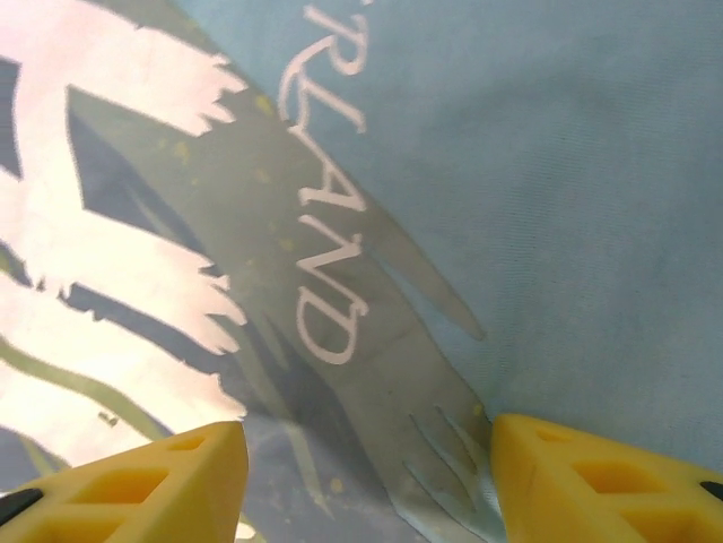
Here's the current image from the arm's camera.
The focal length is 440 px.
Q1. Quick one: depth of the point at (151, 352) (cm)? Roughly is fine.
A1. 11

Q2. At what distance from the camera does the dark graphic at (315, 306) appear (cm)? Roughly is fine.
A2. 10

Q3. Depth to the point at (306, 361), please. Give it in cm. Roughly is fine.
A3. 10

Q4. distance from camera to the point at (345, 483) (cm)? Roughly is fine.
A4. 11

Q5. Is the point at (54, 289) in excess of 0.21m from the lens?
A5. no

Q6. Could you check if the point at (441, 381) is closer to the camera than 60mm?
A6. no

